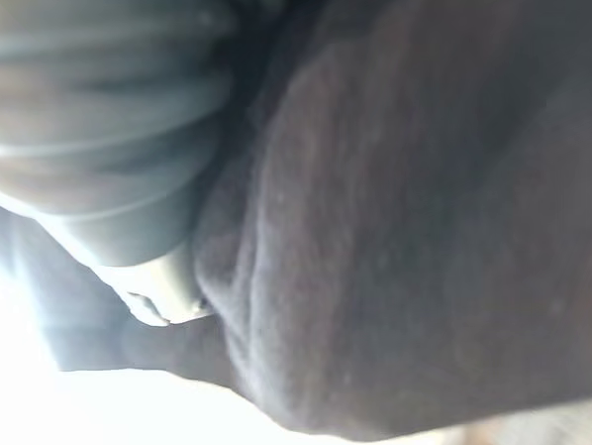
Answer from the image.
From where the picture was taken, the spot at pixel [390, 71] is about 7.9 centimetres away.
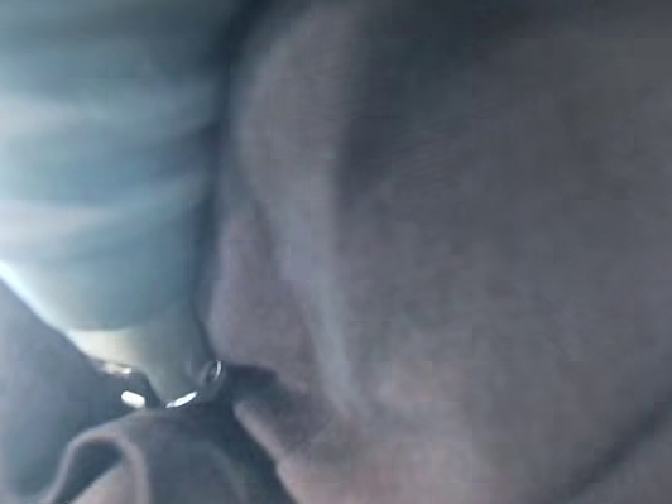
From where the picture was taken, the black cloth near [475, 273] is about 9.7 centimetres away.
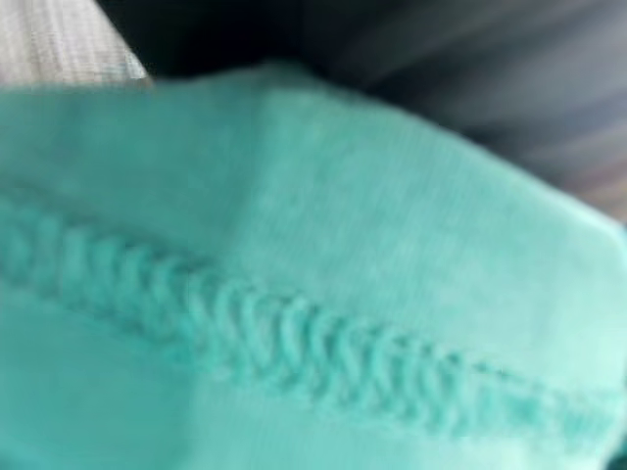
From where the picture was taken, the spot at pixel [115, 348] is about 5.8 centimetres away.
